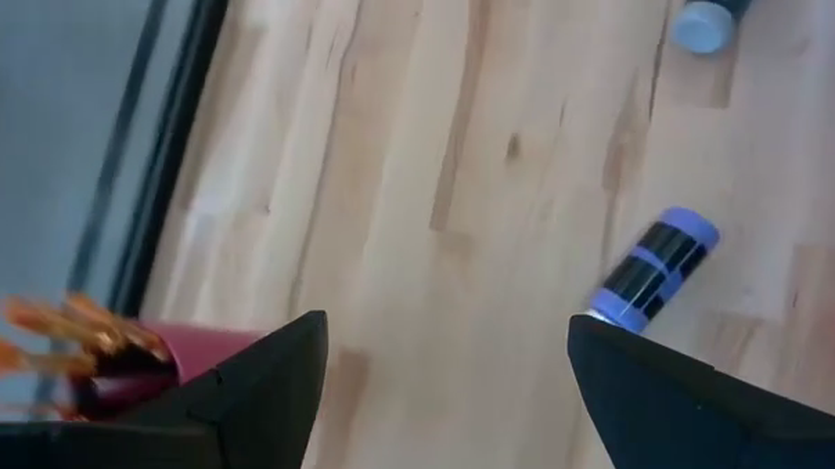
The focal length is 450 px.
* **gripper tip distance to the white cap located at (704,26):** 28 cm
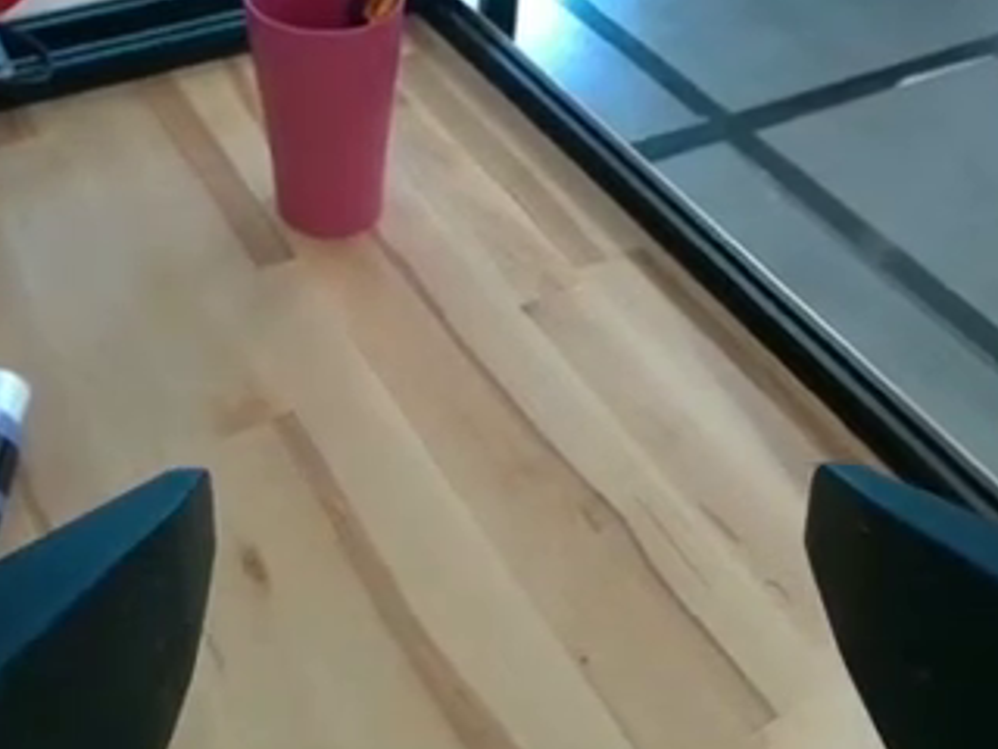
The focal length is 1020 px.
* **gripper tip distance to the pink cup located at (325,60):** 40 cm
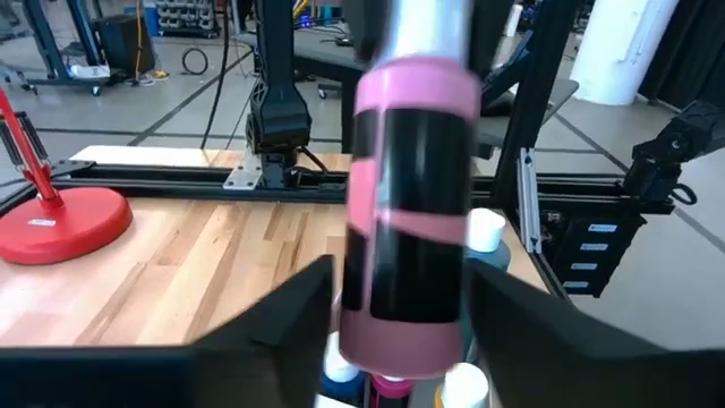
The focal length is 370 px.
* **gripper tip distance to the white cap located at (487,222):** 18 cm
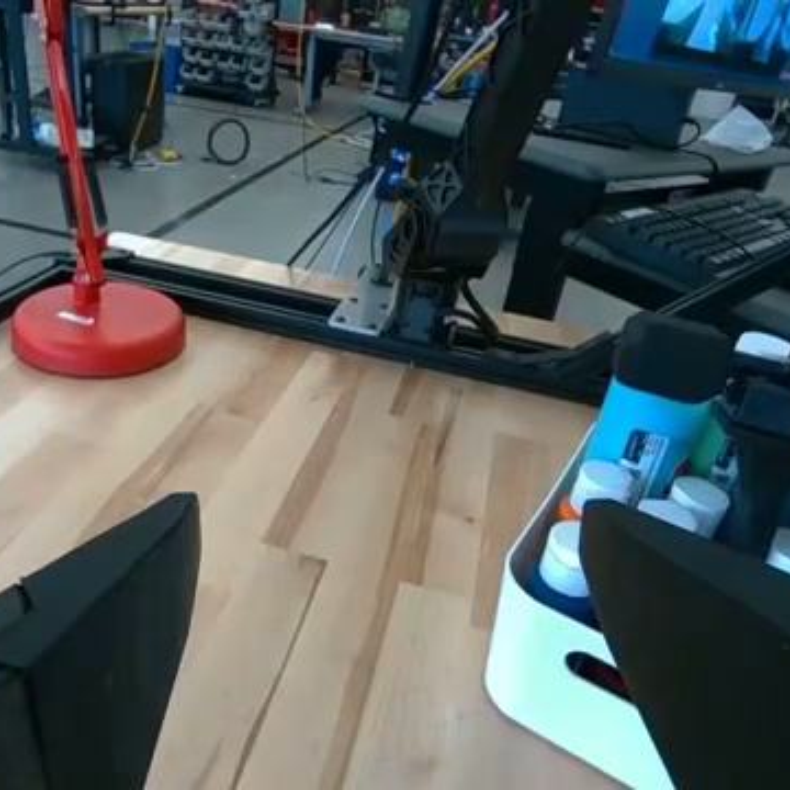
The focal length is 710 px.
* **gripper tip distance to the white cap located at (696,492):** 28 cm
